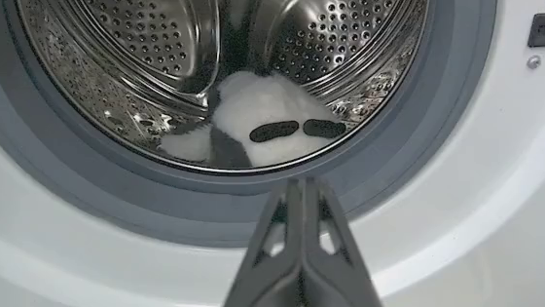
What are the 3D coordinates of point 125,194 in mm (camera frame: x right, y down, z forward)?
(-114, 32, 371)

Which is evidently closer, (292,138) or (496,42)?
(496,42)

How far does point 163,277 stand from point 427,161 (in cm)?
23.8

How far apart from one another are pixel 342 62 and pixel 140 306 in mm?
467

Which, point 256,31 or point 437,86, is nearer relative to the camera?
point 437,86

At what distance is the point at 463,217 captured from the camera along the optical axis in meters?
0.37

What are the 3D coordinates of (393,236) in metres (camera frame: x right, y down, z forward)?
(0.098, 0.069, 0.387)

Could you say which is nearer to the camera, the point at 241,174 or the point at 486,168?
the point at 486,168

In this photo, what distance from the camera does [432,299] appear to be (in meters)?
0.40

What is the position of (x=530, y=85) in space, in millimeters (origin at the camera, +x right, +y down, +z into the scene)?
(174, -46, 311)

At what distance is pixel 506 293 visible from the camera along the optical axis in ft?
1.33

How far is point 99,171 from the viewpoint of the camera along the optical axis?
1.241 ft

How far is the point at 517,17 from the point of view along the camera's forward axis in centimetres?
28.6

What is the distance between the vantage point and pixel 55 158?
33.9 centimetres

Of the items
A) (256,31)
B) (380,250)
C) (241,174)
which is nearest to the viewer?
(380,250)

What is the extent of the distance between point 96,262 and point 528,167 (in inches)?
13.67

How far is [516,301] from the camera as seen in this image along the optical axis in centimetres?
41.1

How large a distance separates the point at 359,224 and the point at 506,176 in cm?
12.0

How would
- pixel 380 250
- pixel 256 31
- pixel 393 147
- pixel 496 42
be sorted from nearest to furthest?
1. pixel 496 42
2. pixel 393 147
3. pixel 380 250
4. pixel 256 31

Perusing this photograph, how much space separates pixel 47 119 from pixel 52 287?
13.9 cm

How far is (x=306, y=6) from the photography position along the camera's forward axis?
0.68 m

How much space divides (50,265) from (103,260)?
4.3 cm

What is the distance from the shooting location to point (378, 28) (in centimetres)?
69.6
